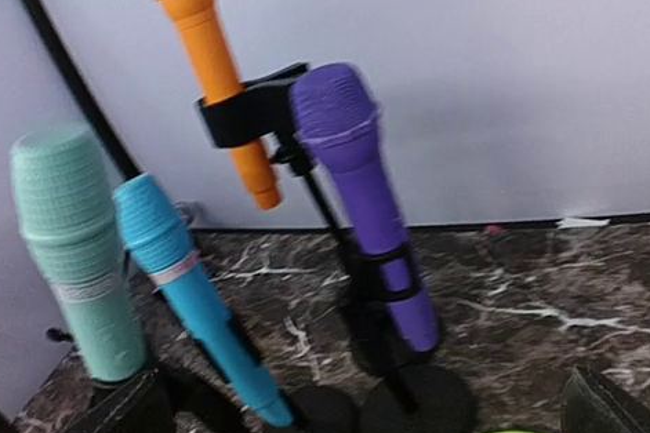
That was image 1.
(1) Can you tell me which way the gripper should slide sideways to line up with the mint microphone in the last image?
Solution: Left.
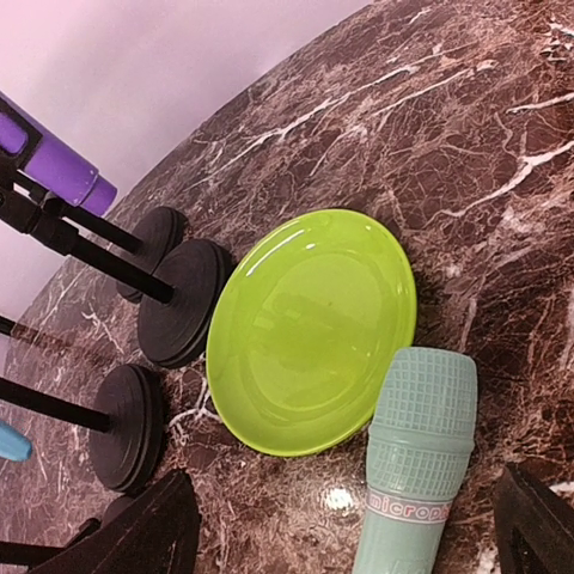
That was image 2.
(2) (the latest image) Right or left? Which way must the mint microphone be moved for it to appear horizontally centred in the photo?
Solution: Left.
